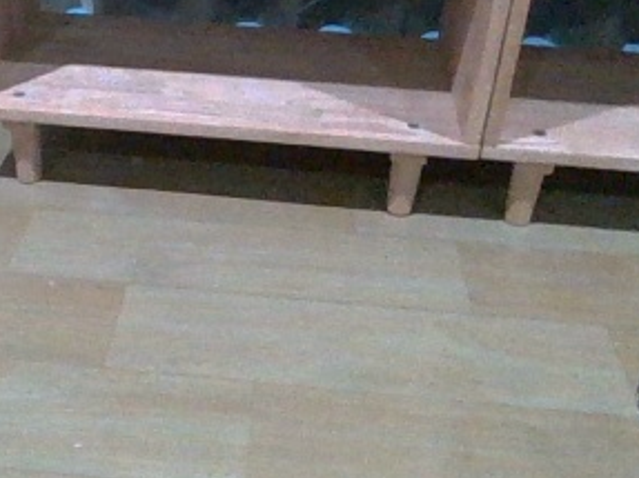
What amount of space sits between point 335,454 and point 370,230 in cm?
35.0

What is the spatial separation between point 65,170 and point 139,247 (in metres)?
0.20

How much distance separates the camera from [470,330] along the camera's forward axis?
94.8 centimetres

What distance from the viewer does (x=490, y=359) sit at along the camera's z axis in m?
0.92

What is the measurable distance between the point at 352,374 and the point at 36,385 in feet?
0.99

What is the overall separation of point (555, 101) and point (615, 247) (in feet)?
0.62

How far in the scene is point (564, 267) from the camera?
1057 mm

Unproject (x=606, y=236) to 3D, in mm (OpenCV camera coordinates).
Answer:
(340, -4, 1116)

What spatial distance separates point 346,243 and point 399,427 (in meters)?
0.28

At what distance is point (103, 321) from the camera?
90.3 cm

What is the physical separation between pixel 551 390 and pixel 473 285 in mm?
162

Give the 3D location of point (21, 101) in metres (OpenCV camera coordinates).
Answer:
(-0.357, -0.165, 1.024)

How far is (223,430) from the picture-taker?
802 millimetres

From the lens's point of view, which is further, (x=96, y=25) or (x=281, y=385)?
(x=96, y=25)

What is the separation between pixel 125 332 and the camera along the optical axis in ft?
2.93

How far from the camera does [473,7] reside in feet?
3.33

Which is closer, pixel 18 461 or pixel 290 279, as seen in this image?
pixel 18 461

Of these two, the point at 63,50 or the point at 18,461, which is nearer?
the point at 18,461

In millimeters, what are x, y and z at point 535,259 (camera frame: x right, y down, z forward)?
(244, 22, 1064)

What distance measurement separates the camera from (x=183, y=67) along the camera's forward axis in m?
1.13

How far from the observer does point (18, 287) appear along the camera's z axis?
36.70 inches
